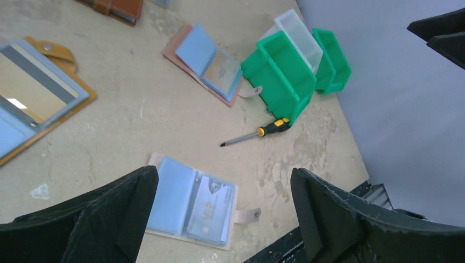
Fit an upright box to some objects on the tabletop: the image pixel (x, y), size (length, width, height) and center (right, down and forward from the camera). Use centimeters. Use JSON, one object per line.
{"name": "screwdriver", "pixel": [281, 125], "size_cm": [15.8, 2.8, 3.1], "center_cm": [5.4, 0.1, 46.9]}

